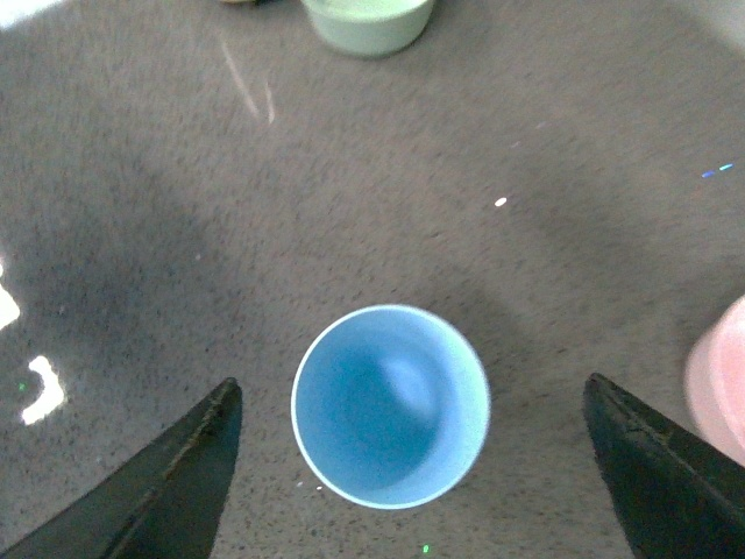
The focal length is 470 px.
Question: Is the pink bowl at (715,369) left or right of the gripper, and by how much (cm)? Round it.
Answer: right by 17 centimeters

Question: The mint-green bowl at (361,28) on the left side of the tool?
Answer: yes

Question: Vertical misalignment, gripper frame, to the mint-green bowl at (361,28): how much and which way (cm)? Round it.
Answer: up by 6 centimeters

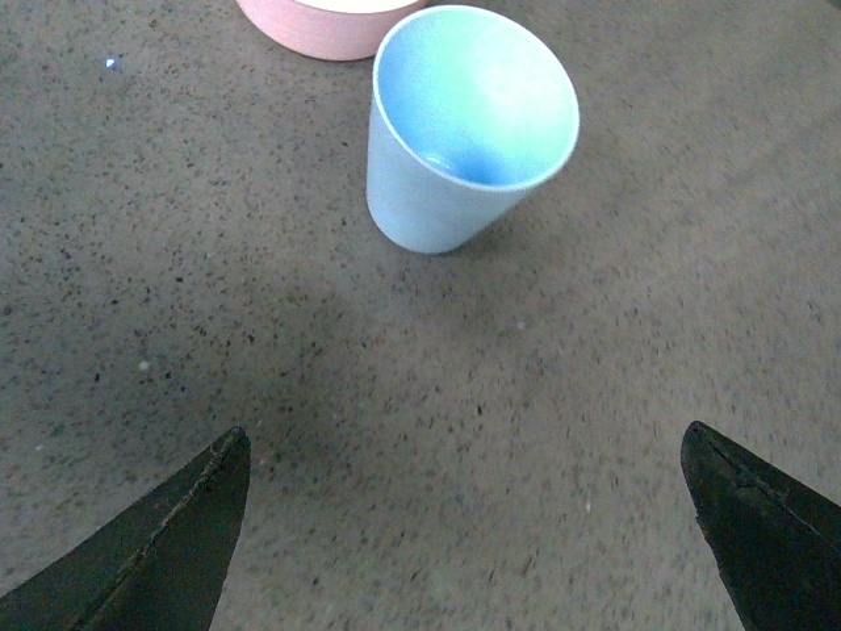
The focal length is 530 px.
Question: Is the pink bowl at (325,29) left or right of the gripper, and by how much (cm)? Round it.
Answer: left by 5 centimeters

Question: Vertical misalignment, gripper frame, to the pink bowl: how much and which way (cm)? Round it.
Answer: up by 7 centimeters

